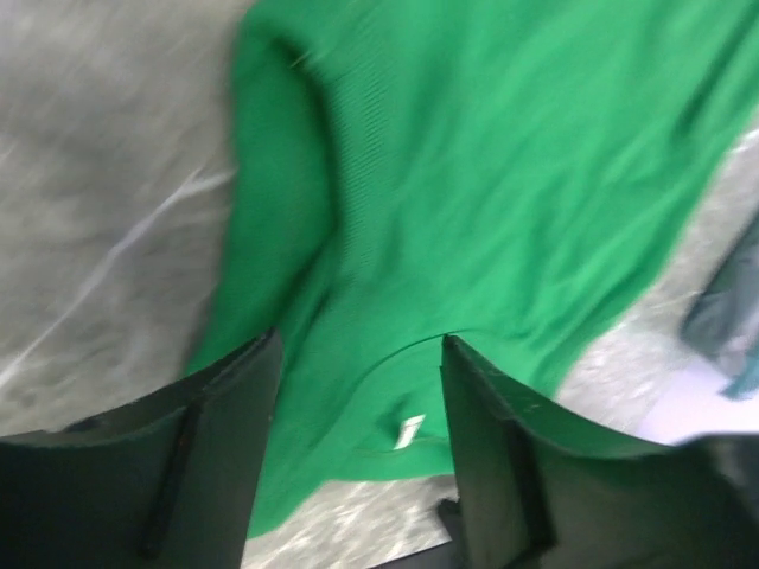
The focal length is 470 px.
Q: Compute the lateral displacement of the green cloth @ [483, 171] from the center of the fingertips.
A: 0.048 m right.
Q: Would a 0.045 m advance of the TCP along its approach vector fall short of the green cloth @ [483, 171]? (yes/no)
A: Yes.
